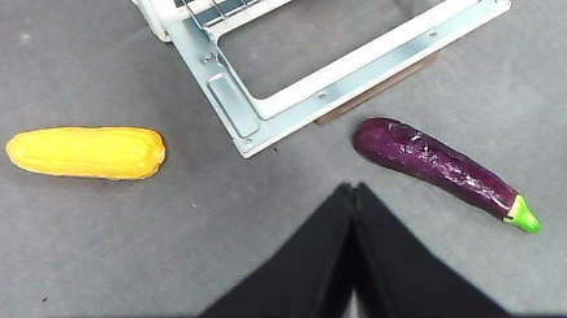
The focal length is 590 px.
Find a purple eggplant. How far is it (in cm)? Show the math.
Position in the image: (389, 142)
Endpoints: (357, 128), (525, 205)
Apparent size = sqrt((525 - 357)^2 + (205 - 128)^2) = 185 px
Real size: about 15.3 cm
Depth = focal length * real size / apparent size = 590 * 15.3 / 185 = 48.8 cm
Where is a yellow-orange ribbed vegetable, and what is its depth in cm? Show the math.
Position in the image: (117, 153)
Endpoints: (7, 153), (164, 153)
Apparent size = 164 - 7 = 157 px
Real size: about 13.4 cm
Depth = focal length * real size / apparent size = 590 * 13.4 / 157 = 50.4 cm
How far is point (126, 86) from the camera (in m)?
0.58
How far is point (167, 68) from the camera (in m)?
0.59
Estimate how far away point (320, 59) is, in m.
0.59
